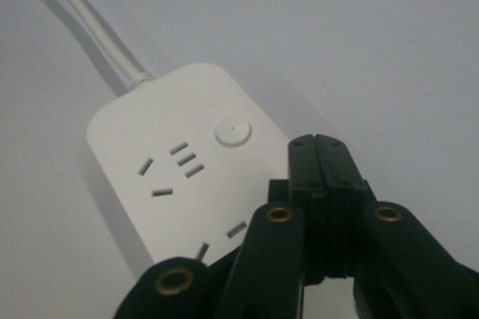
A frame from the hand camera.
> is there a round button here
Yes
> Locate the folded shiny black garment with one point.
I don't see the folded shiny black garment anywhere in the frame.
